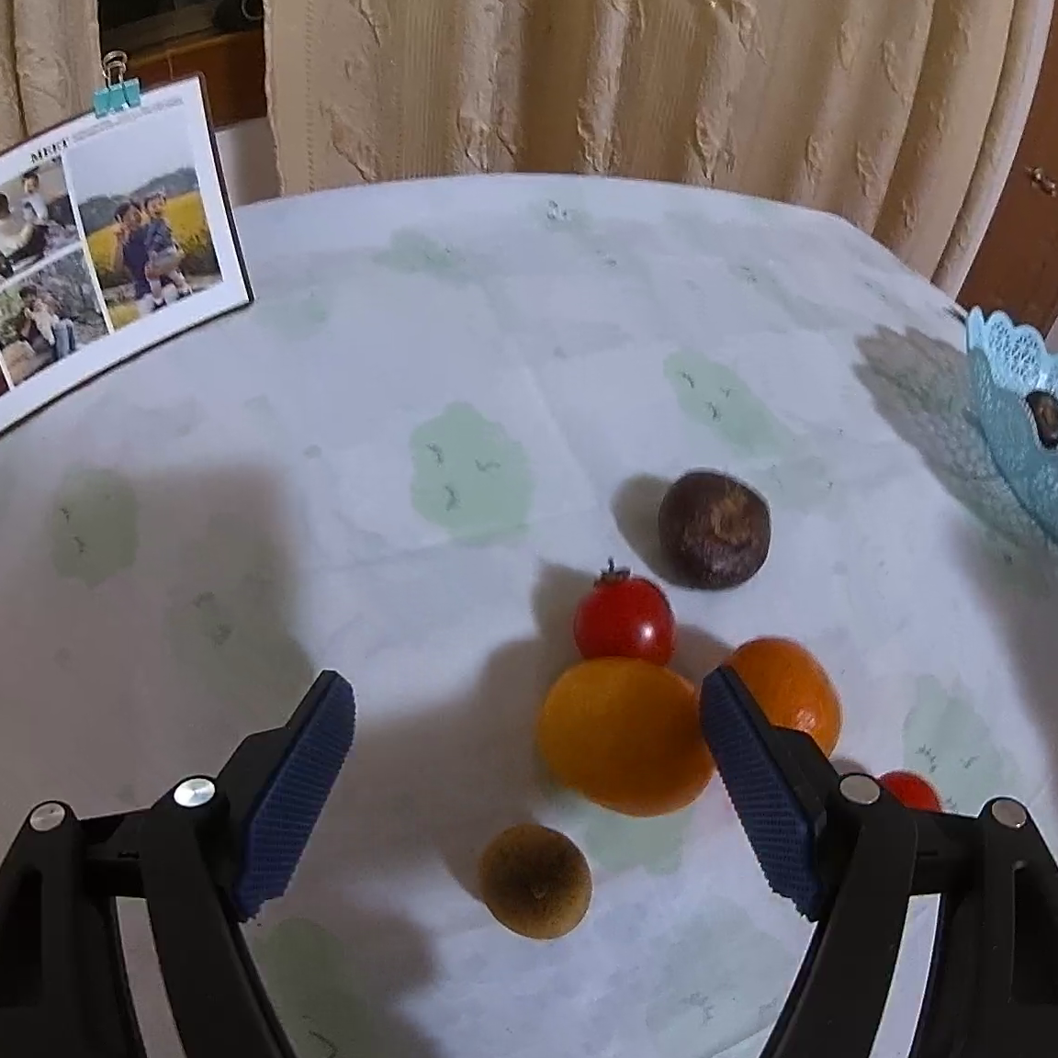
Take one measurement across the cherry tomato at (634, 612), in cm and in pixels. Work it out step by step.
True span ~ 2.6 cm
Edge pixels: (577, 607), (673, 616)
Span in pixels = sqrt((673 - 577)**2 + (616 - 607)**2) = 96 px
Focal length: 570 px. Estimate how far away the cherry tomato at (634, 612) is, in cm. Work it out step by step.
Depth = focal length * true span / span in pixels = 570 * 2.6 / 96 = 15.4 cm
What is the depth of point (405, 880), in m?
0.118
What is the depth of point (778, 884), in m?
0.068
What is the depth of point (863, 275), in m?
0.388
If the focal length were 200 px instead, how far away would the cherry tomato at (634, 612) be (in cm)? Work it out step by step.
Depth = focal length * true span / span in pixels = 200 * 2.6 / 96 = 5.4 cm
